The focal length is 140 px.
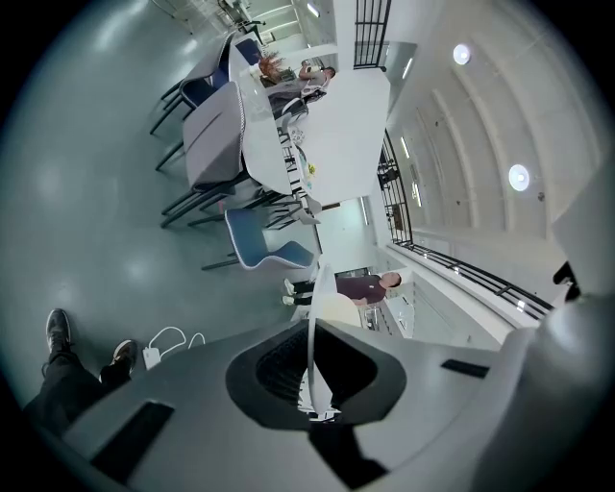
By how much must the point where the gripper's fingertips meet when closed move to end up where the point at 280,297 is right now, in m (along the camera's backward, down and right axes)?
(-1.976, 0.690, -0.443)

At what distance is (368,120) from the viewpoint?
281.6cm

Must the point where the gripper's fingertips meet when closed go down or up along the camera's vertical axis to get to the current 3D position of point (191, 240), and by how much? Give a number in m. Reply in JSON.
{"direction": "up", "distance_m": 0.107}

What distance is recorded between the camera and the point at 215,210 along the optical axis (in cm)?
118.6

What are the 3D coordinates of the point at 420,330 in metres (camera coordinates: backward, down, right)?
(-2.682, 1.963, 2.650)

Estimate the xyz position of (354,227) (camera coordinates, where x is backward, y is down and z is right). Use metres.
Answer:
(-5.735, -0.844, 1.831)

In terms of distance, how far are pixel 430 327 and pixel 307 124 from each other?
5448 millimetres

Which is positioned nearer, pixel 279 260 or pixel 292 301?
pixel 279 260

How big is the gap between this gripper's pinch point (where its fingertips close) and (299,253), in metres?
0.887

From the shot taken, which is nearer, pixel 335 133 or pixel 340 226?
pixel 335 133

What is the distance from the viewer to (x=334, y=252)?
20.072 feet

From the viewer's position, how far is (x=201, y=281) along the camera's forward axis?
92.2 cm

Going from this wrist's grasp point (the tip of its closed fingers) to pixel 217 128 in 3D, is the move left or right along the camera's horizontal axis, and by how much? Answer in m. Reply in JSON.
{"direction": "left", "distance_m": 0.344}

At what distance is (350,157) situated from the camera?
3.214 meters

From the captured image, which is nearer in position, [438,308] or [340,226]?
[438,308]

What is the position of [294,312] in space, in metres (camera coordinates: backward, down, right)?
(-2.432, 1.150, -0.259)

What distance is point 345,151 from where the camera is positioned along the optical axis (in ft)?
10.444

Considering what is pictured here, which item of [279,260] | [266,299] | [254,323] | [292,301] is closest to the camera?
[279,260]

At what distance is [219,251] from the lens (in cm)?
116.1

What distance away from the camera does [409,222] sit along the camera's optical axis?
4.713m

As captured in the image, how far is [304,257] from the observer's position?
963 millimetres

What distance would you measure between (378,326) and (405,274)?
3.827 feet

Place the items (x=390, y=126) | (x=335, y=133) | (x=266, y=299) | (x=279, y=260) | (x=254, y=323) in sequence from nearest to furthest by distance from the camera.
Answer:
(x=279, y=260)
(x=254, y=323)
(x=266, y=299)
(x=335, y=133)
(x=390, y=126)

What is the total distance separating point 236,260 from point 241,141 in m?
0.683

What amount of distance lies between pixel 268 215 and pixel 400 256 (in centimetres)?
345.4

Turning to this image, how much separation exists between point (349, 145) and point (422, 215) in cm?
544.8

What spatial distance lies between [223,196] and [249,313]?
113.5 centimetres
